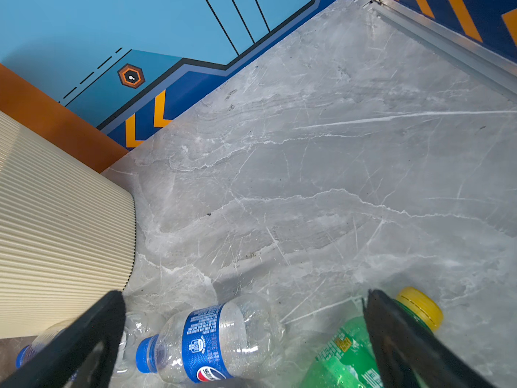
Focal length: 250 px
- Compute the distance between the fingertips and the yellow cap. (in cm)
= 17.0
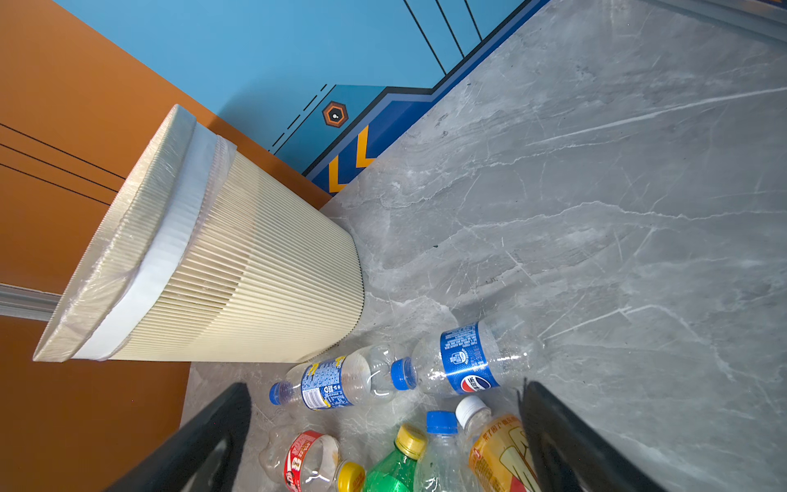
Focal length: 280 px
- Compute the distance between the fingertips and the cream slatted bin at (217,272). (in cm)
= 23.8
